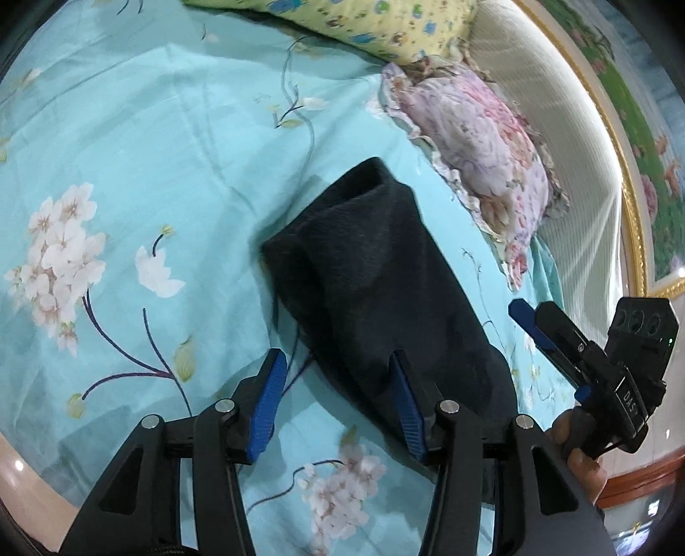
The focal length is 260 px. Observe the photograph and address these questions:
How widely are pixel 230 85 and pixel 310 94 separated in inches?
3.51

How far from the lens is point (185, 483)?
0.250 feet

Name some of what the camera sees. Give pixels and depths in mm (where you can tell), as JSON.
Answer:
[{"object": "bed", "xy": [141, 141], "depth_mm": 95}, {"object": "pants", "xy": [377, 291]}]

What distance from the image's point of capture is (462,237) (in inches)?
12.87

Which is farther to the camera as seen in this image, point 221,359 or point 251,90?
point 251,90

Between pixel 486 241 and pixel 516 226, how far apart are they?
0.089 meters

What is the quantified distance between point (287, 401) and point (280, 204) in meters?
0.108

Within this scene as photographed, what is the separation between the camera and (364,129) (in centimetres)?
24.4

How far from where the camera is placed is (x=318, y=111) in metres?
0.180

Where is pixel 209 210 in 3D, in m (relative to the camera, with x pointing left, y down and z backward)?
(0.065, -0.040, -0.120)

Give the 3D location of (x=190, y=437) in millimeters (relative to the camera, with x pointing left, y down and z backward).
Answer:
(46, 47, -64)

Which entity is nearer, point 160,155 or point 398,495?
point 160,155

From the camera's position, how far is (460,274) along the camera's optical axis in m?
0.294

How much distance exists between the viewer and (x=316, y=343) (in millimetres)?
131

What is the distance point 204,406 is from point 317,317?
0.066 metres

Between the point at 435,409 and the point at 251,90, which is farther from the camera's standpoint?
the point at 251,90

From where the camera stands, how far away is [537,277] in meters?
0.510

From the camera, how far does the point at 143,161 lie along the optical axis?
0.096m
